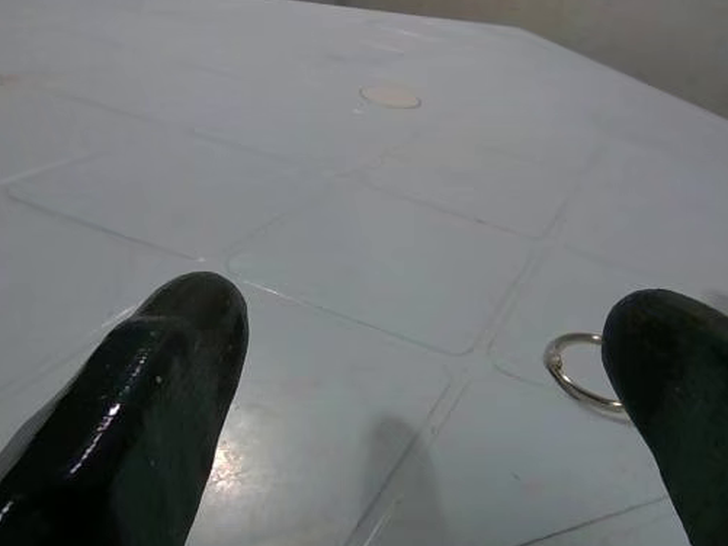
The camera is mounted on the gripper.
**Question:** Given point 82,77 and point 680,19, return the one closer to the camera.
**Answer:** Point 82,77.

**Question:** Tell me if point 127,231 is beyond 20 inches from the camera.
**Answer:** Nope.

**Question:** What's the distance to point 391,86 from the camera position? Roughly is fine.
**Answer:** 20 inches.

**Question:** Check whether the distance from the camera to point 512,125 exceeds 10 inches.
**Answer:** Yep.

